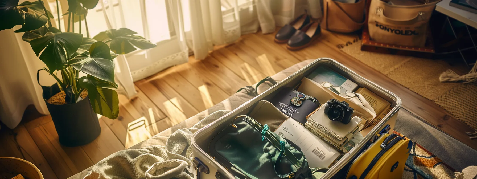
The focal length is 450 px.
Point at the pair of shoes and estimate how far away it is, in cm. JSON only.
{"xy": [298, 33], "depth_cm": 276.8}
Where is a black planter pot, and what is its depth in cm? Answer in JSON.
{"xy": [75, 122], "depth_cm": 195.2}
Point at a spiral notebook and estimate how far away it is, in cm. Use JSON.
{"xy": [332, 125], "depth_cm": 153.0}
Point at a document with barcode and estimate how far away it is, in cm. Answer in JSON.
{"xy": [308, 144], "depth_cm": 153.1}
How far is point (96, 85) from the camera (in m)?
1.673
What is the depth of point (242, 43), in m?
2.802
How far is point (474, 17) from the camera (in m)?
2.180
